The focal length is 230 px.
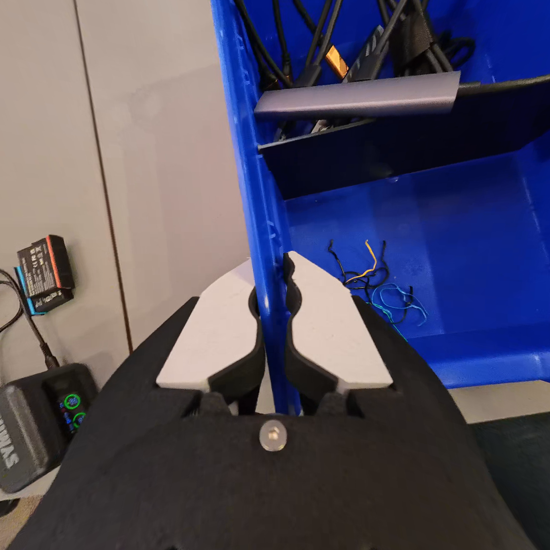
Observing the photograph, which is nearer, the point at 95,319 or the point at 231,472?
the point at 231,472

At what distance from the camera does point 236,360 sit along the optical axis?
0.223 ft

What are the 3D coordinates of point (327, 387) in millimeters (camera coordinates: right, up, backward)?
(15, -31, -64)

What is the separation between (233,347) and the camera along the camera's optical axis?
73 mm

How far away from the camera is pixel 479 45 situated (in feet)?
0.601

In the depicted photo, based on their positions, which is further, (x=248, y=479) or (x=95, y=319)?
(x=95, y=319)

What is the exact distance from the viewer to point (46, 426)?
179 millimetres

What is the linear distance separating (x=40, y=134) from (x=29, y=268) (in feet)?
0.509

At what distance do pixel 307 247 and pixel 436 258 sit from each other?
0.101m

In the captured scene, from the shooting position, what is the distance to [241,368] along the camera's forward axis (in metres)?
0.068

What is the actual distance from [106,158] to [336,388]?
30.4 centimetres

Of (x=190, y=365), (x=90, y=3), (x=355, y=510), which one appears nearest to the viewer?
(x=355, y=510)

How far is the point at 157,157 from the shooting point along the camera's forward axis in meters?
0.232

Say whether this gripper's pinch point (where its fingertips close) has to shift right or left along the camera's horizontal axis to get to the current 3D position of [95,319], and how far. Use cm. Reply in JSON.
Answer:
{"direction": "left", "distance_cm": 18.2}

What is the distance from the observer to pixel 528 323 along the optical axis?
167 millimetres

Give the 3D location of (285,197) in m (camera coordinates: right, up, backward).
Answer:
(0.009, 0.064, -0.191)

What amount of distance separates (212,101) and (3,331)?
0.330m

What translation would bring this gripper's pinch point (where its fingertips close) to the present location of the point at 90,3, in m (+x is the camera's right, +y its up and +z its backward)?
(-0.206, 0.293, -0.115)

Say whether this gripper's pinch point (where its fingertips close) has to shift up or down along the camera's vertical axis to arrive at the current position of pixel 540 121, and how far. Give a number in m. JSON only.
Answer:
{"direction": "up", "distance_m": 0.084}

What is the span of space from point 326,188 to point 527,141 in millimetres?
140

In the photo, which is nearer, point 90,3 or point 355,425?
point 355,425

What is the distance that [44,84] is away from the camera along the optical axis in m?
0.263

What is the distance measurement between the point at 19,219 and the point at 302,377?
1.174ft

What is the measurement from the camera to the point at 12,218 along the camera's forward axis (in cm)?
25.7

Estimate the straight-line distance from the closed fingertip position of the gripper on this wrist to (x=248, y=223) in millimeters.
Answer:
44

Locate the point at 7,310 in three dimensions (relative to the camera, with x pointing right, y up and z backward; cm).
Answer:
(-29.1, -3.9, -25.1)

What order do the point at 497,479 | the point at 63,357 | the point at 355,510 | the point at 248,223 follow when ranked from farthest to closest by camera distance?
the point at 63,357 → the point at 497,479 → the point at 248,223 → the point at 355,510
